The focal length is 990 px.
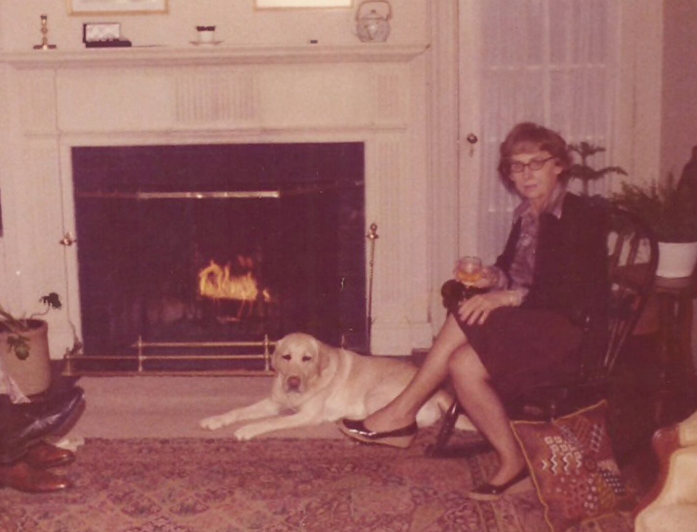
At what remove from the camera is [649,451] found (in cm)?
367

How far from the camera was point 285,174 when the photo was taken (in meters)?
4.94

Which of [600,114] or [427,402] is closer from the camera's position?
[427,402]

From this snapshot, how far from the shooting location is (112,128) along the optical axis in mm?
4879

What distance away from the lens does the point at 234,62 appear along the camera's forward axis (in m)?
4.80

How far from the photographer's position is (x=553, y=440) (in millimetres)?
3038

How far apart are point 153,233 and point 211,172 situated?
0.43m

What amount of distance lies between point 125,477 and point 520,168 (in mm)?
1759

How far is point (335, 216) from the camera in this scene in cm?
500

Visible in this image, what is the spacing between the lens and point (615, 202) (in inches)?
169

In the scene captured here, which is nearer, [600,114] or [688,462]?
[688,462]

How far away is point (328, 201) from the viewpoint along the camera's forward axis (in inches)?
196

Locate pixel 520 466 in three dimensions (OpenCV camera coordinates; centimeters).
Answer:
(58, 68, 332)

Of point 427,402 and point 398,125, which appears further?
point 398,125

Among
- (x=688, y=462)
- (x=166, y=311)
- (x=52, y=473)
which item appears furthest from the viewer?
(x=166, y=311)

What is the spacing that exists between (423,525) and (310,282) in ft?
6.85

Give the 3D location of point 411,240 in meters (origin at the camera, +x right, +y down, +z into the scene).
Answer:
(0.32, -0.13, 5.02)

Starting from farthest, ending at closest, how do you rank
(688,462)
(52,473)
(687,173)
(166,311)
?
(166,311) > (687,173) > (52,473) > (688,462)

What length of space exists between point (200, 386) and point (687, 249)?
2254mm

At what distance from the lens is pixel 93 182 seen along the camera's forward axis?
4.98 metres

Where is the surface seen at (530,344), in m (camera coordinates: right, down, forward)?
(0.60, 0.26, 3.24)

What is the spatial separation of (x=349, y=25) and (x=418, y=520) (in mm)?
2668

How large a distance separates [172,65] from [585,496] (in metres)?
2.93
